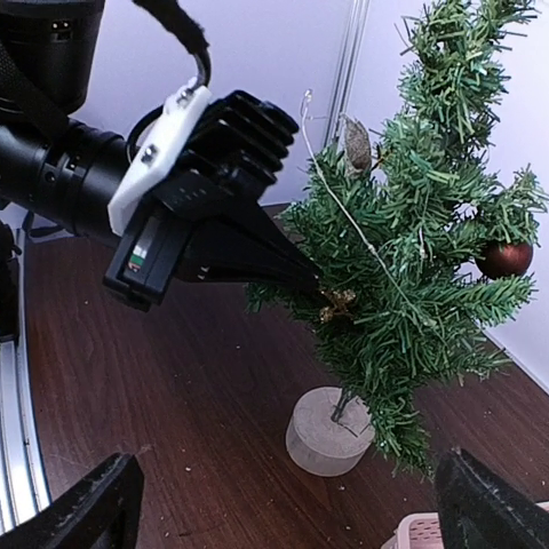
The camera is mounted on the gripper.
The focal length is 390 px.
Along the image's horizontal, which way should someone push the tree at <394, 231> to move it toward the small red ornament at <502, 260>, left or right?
Right

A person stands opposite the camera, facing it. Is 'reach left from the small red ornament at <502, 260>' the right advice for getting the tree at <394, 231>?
No

